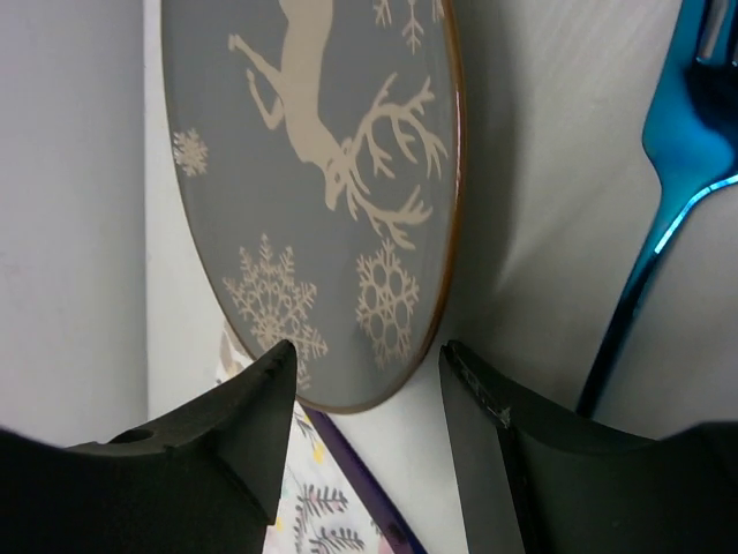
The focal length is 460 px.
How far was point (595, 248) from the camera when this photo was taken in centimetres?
10.5

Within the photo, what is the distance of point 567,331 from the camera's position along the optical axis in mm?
116

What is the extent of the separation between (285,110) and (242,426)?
5.29 inches

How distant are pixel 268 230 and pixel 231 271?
0.04m

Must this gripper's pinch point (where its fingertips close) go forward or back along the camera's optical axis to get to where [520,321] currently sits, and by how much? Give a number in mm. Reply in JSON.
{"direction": "back", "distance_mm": 22}

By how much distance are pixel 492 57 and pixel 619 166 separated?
0.04 meters

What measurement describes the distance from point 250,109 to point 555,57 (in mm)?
141

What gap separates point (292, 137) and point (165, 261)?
0.30 metres

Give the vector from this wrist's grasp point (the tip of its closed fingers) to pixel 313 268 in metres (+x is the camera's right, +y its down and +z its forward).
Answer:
(-0.023, -0.028, 0.038)

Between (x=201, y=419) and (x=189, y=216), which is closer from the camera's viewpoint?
(x=201, y=419)

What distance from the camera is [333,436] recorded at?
229 millimetres

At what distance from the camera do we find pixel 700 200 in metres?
0.09

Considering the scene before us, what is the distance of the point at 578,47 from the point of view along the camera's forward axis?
9.8 centimetres

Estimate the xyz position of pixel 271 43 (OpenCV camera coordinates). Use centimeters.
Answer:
(-4.1, -9.3, 17.7)

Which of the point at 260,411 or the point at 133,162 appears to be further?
the point at 133,162

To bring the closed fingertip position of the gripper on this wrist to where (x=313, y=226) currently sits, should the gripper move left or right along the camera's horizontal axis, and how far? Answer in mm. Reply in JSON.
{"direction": "left", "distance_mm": 23}

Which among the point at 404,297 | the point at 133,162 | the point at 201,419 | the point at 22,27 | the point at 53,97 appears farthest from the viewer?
the point at 133,162

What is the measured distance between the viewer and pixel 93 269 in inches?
21.02

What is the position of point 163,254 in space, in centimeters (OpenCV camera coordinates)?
(-20.2, -2.4, 43.2)

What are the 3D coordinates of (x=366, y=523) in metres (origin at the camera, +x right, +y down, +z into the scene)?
(-0.004, 0.122, 0.226)

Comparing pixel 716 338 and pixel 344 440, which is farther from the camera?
pixel 344 440

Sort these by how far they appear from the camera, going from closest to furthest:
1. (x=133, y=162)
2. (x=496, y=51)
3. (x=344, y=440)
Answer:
(x=496, y=51) → (x=344, y=440) → (x=133, y=162)

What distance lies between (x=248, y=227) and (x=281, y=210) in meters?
0.03

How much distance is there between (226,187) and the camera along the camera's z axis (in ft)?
0.76

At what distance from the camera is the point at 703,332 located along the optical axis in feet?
0.30

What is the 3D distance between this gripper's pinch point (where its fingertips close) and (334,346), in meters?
0.04

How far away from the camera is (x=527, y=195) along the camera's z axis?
0.380 feet
